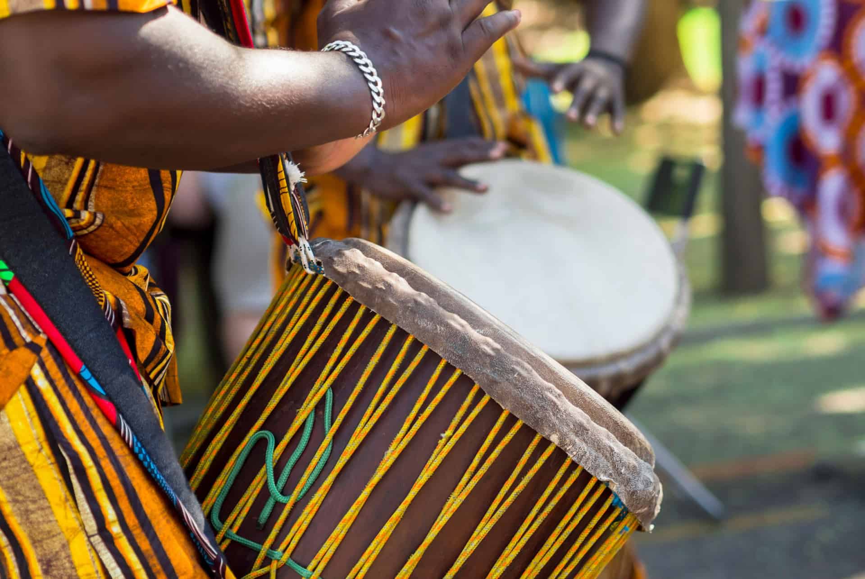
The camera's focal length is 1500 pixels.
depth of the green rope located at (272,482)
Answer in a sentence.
The estimated depth of the green rope located at (272,482) from the camera is 117.5cm.
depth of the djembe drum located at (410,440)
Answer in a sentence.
The estimated depth of the djembe drum located at (410,440) from the camera is 117.2cm.
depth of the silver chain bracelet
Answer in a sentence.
The estimated depth of the silver chain bracelet from the camera is 105.5cm.
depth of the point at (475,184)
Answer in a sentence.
The estimated depth of the point at (475,184) from the camera is 169.0cm.
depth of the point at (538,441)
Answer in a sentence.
The estimated depth of the point at (538,441) from the camera is 116.7cm.
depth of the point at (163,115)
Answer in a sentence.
The estimated depth of the point at (163,115) from the camera is 98.1cm.
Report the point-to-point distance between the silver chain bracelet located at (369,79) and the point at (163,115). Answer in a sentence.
Between the silver chain bracelet located at (369,79) and the point at (163,115), the distance is 15.5cm.
